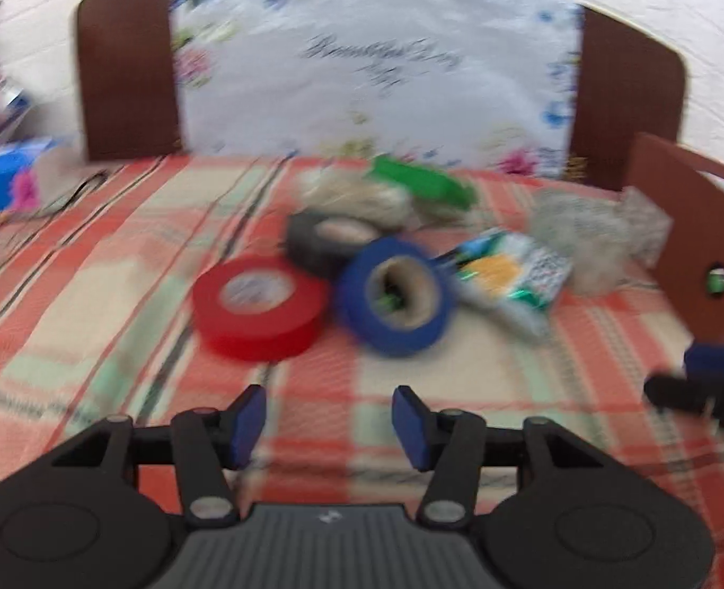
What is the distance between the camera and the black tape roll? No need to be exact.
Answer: 22 centimeters
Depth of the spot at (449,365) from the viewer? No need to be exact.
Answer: 19 centimeters
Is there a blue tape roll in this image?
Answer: yep
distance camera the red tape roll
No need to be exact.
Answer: 19 centimeters
